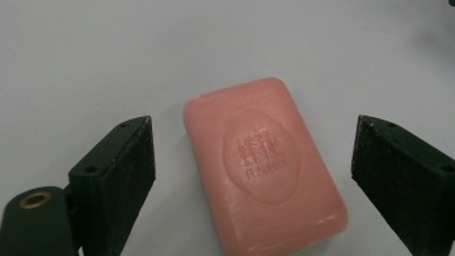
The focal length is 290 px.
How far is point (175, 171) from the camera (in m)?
0.145
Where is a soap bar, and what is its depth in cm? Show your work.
Position in the image: (277, 205)
Endpoints: (234, 86), (292, 251)
Apparent size = √((292 - 234)² + (251 - 86)²) = 175 px
Physical size ≈ 7.4 cm
Depth = focal length · physical size / apparent size = 290 · 7.4 / 175 = 12.3 cm
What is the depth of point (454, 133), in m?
0.157
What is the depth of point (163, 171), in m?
0.144
